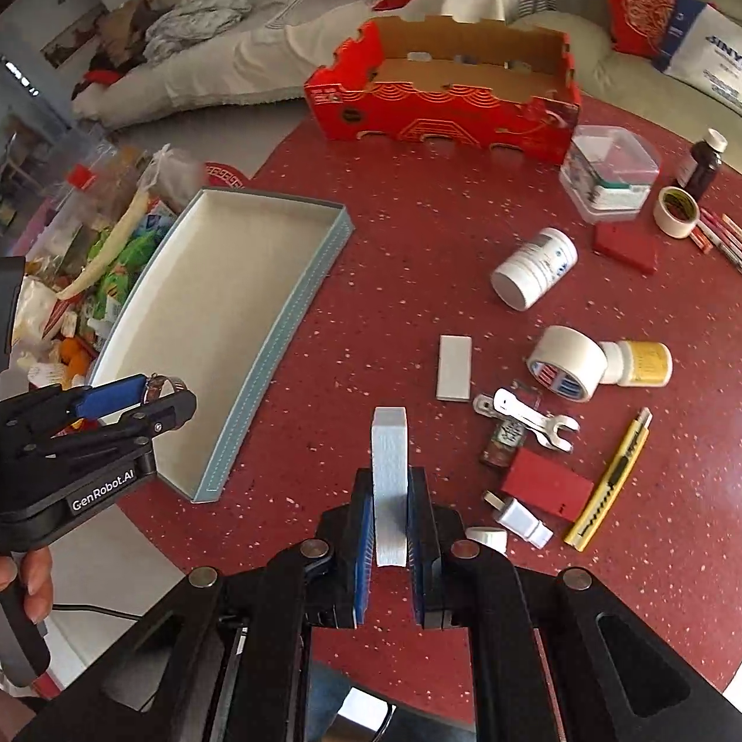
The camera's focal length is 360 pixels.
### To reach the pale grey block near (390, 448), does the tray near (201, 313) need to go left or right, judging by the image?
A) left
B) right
B

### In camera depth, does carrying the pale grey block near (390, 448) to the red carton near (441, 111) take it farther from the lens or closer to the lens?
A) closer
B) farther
B

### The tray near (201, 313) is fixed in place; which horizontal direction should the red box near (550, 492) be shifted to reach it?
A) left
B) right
A

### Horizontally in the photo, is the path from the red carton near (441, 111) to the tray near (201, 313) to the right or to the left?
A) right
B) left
B

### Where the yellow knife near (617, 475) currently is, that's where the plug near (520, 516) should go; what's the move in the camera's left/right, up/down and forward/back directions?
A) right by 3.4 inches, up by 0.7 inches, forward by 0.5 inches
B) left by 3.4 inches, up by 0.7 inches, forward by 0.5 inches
A

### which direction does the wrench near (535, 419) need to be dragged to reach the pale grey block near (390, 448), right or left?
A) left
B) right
A

